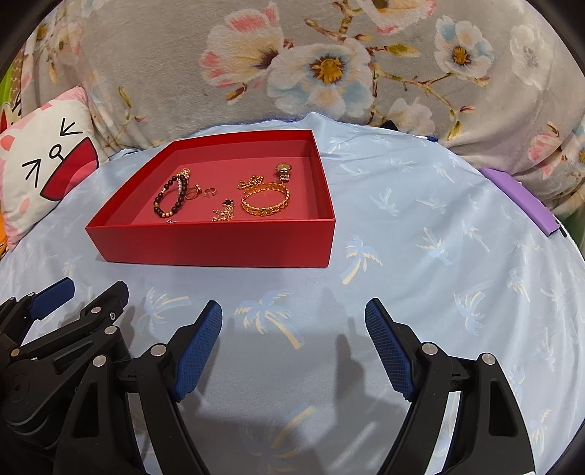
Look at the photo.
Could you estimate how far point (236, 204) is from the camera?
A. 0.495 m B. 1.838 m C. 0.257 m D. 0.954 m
C.
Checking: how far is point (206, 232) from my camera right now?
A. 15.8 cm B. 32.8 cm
A.
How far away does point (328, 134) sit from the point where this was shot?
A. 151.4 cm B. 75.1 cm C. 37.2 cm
C.
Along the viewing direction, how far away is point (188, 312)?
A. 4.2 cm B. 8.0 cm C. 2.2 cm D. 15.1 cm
D.
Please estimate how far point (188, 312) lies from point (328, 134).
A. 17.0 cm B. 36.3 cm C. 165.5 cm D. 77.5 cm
B.
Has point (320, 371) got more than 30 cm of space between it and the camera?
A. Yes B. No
B.
